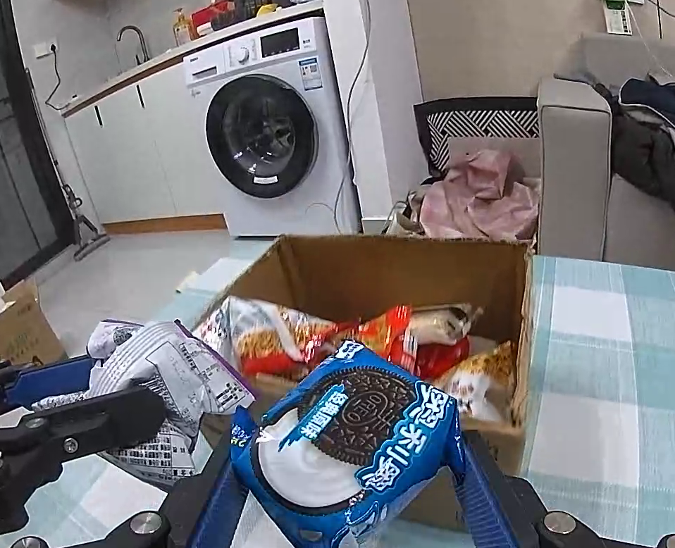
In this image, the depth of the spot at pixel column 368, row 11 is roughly 126.4 cm.
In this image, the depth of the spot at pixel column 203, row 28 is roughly 166.6 cm.
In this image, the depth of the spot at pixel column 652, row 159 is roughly 83.1 cm.
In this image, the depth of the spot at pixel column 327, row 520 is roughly 7.9 cm.
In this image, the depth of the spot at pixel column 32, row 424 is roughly 10.6 cm.
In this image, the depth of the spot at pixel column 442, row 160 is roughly 185.4 cm.
